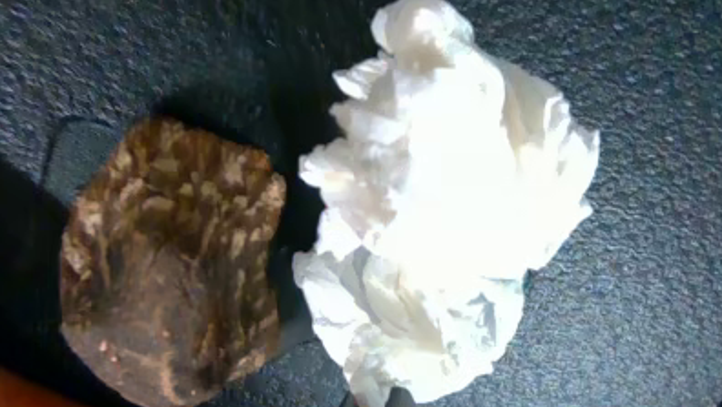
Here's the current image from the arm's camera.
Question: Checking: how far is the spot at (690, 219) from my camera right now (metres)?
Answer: about 0.112 meters

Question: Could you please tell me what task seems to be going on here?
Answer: Possibly picking up or sorting objects

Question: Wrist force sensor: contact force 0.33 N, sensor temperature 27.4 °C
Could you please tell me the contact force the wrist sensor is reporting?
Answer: The wrist sensor reports a contact force of 0.33 N.

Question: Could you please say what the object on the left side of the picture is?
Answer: A rough, brown, rock-like lump

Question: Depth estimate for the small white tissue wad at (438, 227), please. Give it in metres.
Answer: about 0.083 meters

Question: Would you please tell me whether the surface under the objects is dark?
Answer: Yes, the surface is dark.

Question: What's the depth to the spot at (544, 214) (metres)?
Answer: about 0.087 meters

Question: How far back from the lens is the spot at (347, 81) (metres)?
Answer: about 0.085 meters

